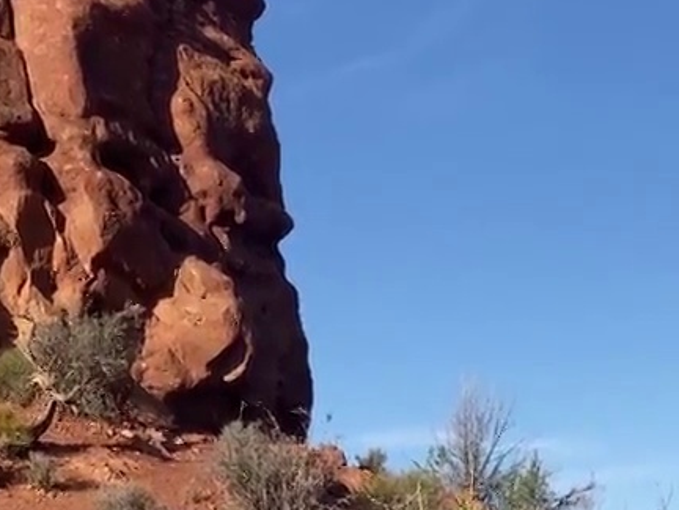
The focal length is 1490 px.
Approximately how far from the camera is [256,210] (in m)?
21.2

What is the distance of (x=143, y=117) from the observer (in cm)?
1989

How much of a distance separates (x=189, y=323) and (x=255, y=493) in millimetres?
4675

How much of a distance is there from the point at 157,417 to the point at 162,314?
1.64 metres

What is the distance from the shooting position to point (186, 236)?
1951cm

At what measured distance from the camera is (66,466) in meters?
14.7

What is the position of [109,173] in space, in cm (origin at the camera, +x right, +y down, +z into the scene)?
(-289, -102, 1850)

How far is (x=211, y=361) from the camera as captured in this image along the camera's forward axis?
1840 centimetres

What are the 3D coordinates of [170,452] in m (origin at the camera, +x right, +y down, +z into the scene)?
(-1.85, 2.16, 16.17)

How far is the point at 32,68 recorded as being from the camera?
18754 millimetres

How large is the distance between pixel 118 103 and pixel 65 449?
19.1ft

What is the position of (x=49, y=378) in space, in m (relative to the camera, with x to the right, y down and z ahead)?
(-3.13, 1.33, 15.82)

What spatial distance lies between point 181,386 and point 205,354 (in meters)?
0.54

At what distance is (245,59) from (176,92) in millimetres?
1971

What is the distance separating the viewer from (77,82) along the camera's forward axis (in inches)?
735

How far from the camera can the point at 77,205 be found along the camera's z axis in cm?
1802

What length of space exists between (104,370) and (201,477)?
1.98m

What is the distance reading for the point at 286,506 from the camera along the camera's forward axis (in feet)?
46.2
